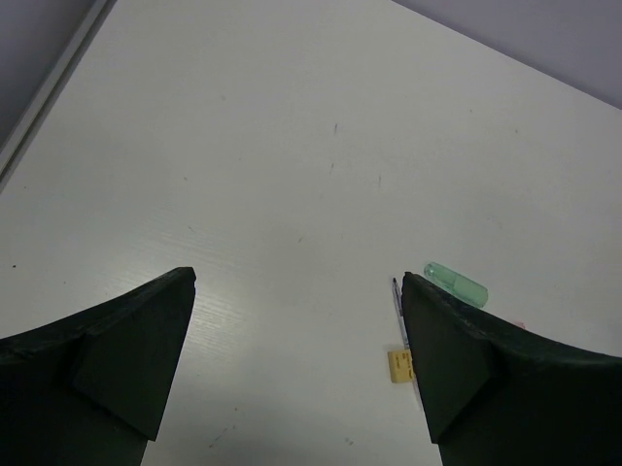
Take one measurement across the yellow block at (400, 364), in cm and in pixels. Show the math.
Actual size ≈ 3.3 cm
Edges: (398, 350), (403, 382)
Apparent size = sqrt((403 - 398)^2 + (382 - 350)^2) = 32 px
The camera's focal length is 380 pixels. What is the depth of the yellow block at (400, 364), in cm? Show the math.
Distance = focal length * actual size / apparent size = 380 * 3.3 / 32 = 39.2 cm
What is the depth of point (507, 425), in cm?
7.0
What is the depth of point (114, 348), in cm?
9.1
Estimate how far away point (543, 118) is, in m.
0.600
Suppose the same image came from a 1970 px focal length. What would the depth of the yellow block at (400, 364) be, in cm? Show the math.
Distance = focal length * actual size / apparent size = 1970 * 3.3 / 32 = 203.2 cm
